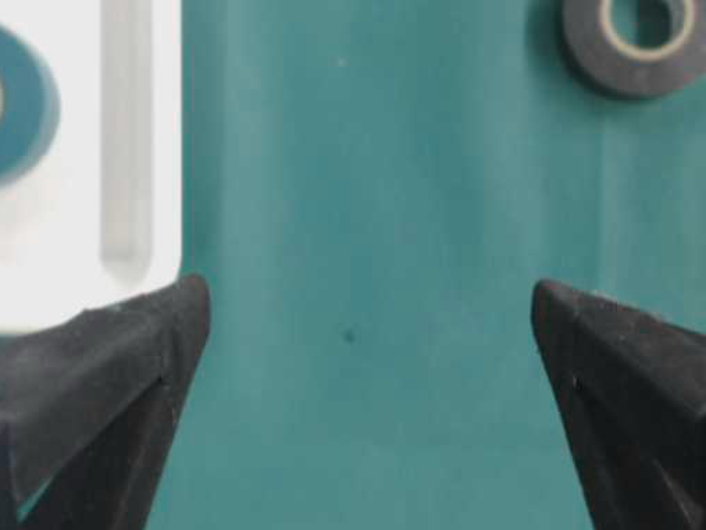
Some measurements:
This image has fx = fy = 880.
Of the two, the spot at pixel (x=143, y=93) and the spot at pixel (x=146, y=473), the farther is the spot at pixel (x=143, y=93).
